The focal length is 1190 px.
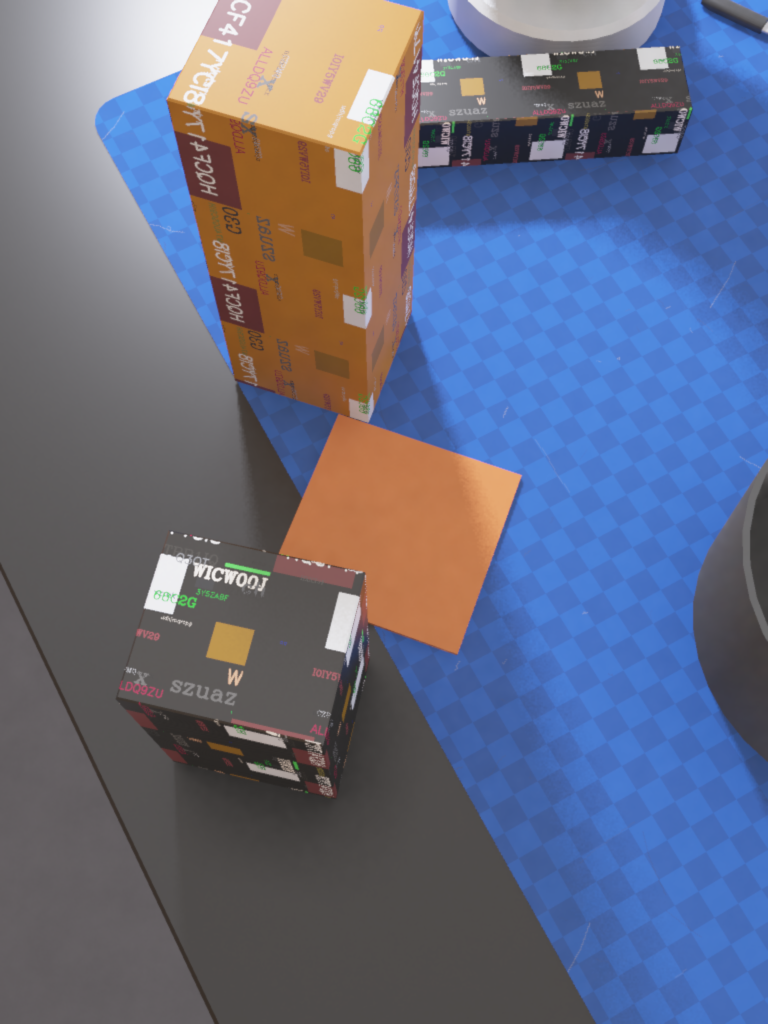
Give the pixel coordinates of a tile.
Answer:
(404, 527)

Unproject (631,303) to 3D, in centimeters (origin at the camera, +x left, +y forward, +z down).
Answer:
(-13.3, 64.1, -11.2)

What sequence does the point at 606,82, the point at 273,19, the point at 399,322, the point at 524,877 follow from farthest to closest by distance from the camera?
1. the point at 606,82
2. the point at 399,322
3. the point at 524,877
4. the point at 273,19

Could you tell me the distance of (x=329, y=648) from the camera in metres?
0.437

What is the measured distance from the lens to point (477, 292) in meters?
0.644

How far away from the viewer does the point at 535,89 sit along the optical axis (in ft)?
2.123

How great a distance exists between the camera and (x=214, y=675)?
43.3 cm

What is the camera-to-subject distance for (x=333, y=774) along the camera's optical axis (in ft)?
1.633

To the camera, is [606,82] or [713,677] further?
[606,82]

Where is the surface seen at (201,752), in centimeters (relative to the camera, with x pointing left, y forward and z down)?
(7.7, 50.4, 10.2)

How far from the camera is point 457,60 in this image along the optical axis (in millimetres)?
655

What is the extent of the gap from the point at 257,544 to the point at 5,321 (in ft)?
0.620

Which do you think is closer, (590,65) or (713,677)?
(713,677)

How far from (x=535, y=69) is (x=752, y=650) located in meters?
0.346

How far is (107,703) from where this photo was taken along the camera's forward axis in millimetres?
561

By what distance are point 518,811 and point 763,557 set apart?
0.570 feet

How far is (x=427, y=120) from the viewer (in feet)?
2.098
